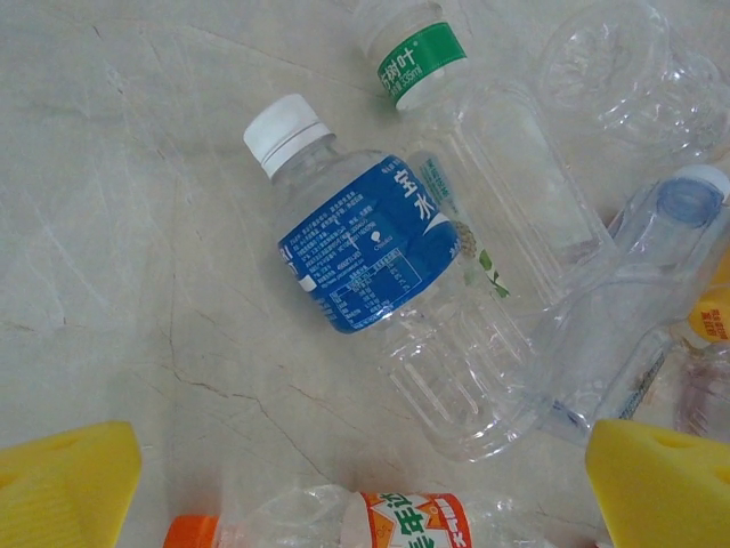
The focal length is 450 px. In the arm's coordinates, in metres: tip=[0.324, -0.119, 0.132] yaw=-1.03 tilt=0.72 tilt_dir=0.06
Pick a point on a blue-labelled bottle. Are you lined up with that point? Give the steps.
Blue-labelled bottle: pixel (371, 246)
Going straight down, the gripper lands at: (263, 397)
Offset right in the image ≈ 0.024 m
Offset up in the image ≈ 0.056 m
Image right, in the arm's axes = (cos(yaw), sin(yaw)) = (cos(-1.03), sin(-1.03)) = (0.515, -0.857)
Image up, in the arm's axes = (-sin(yaw), cos(yaw)) = (0.857, 0.515)
Move = offset right · image right + offset up · image up = 0.024 · (0.515, -0.857) + 0.056 · (0.857, 0.515) = (0.060, 0.008) m
Goal = tip + move = (0.324, -0.119) + (0.060, 0.008) = (0.384, -0.111) m
Length of the move = √(0.060² + 0.008²) = 0.061 m
Lined up (within 0.02 m)? 0.061 ≥ 0.02, so no
